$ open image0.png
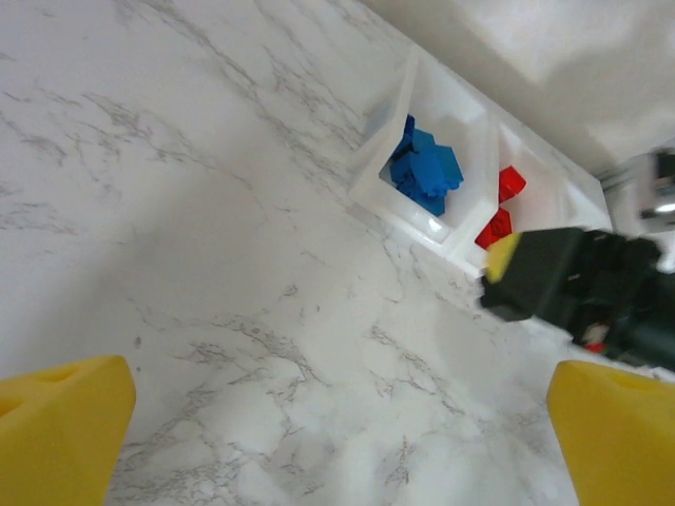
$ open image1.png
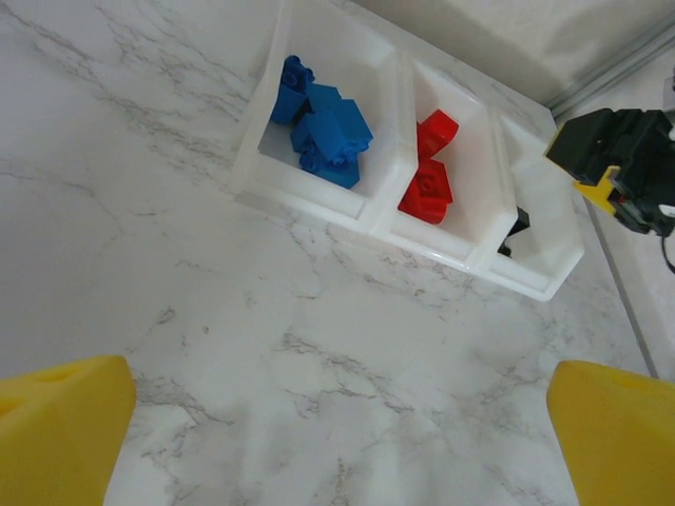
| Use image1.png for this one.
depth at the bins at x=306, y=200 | 313 mm. |
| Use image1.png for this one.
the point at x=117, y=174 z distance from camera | 277 mm. |
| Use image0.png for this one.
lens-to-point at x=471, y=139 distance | 452 mm. |
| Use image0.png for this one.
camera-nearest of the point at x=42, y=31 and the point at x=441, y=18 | The point at x=42, y=31. |
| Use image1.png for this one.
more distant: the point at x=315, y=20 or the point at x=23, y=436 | The point at x=315, y=20. |
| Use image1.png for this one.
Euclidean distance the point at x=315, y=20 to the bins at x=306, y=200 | 167 mm. |
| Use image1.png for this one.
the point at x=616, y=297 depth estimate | 607 mm. |
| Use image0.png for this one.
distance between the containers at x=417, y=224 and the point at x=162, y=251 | 222 mm. |
